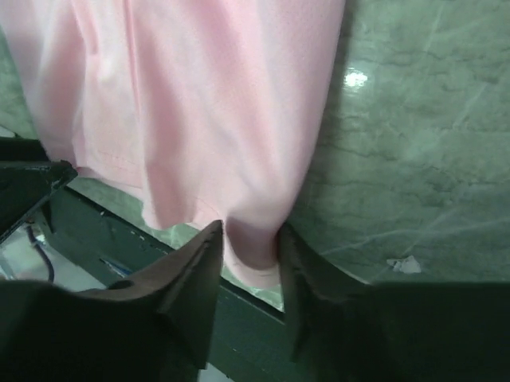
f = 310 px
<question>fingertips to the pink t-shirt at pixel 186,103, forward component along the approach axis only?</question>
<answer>About 0.038 m along the axis.</answer>
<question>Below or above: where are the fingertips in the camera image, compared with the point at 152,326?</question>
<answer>In the camera image, the fingertips are above the point at 152,326.</answer>
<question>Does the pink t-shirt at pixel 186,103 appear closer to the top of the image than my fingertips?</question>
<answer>Yes.</answer>
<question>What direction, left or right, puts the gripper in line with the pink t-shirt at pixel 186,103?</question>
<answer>Left for the pink t-shirt at pixel 186,103.</answer>
